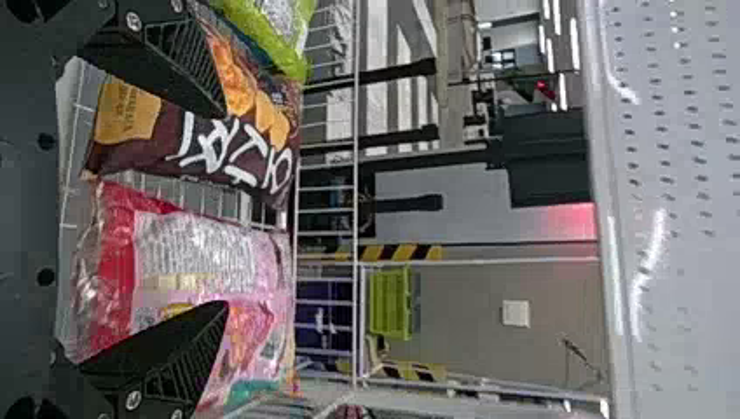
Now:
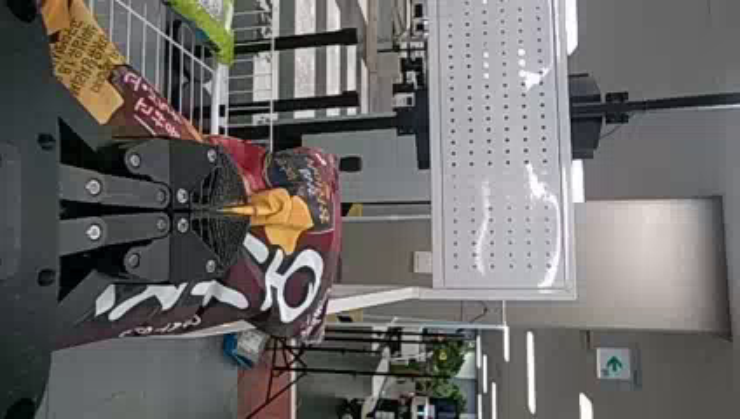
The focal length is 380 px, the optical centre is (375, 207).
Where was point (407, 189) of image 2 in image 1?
[498, 229]
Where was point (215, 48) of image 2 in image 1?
[282, 71]
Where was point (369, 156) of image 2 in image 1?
[451, 193]
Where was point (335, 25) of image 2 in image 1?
[406, 61]
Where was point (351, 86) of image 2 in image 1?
[422, 120]
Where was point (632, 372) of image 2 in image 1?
out of view
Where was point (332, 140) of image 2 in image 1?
[410, 178]
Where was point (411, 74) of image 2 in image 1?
[481, 105]
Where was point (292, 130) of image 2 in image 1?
[368, 169]
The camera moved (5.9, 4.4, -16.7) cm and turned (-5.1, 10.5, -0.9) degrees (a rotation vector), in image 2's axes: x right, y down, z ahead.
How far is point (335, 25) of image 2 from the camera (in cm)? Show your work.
In image 1: (406, 61)
Lens distortion: small
Without the rotation = (406, 61) rotated by (5.1, -10.5, 0.9) degrees = (339, 20)
Disparity in y = 20 − 25 = -5 px, too small to triangulate
Depth ≈ 445.9 cm
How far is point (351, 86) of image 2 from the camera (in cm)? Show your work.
In image 1: (422, 120)
Lens distortion: small
Without the rotation = (422, 120) rotated by (5.1, -10.5, 0.9) degrees = (354, 84)
Disparity in x = 354 − 351 = 3 px, too small to triangulate
Depth ≈ 548.5 cm
